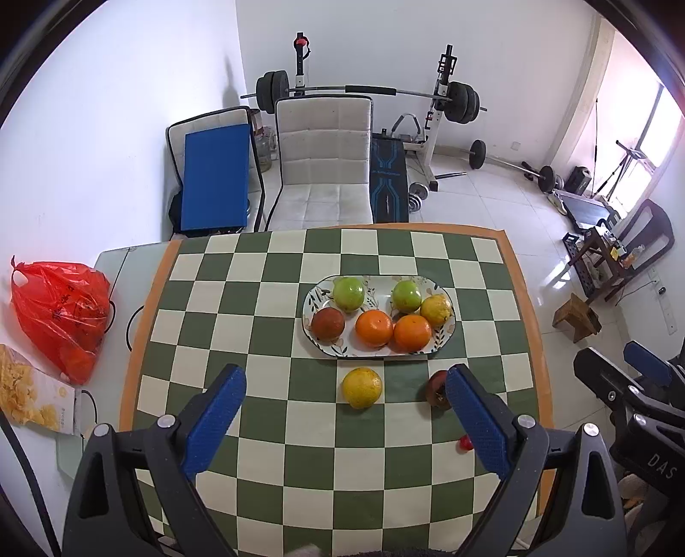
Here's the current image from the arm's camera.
**Which lies at a shorter distance from the camera: the spot at pixel column 400, row 438 or the spot at pixel column 525, row 126?**
The spot at pixel column 400, row 438 is the nearer one.

**Along the viewing direction, how far away is the spot at pixel column 392, row 279 (centimeters)?**
I'd say 49.6 cm.

**distance from camera to the spot at pixel column 289, row 411 (centimeters)?**
39.1 cm.

**Can you estimate how far the spot at pixel column 400, row 438 is from the spot at pixel column 525, row 126 (centimeters)?**
Looks like 280.0 cm.

